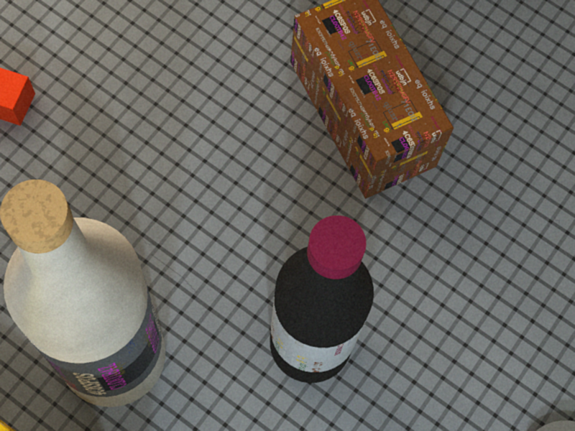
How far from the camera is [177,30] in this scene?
33.18 inches

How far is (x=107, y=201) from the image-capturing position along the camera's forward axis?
0.79 m

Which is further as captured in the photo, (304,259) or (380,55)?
(380,55)

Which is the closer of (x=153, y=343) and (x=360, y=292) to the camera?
(x=360, y=292)

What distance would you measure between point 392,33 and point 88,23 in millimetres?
251

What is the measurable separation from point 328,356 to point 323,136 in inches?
8.39

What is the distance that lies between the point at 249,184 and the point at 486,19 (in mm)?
245

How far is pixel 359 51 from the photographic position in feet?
2.49

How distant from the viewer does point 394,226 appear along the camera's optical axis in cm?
79.3

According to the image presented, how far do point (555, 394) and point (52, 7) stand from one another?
0.50 metres

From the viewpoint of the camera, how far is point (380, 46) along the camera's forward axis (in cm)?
76.1

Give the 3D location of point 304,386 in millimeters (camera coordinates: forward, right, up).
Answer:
(748, 12, -123)

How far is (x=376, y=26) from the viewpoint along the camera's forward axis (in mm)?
767

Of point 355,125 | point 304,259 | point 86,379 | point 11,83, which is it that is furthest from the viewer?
point 11,83

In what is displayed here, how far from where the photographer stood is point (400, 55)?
759 mm

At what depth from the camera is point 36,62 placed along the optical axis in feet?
2.72

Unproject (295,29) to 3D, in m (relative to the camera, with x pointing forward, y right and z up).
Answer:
(0.783, 0.006, 0.140)

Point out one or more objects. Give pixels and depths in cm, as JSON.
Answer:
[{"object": "box", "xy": [369, 93], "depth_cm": 74.8}]
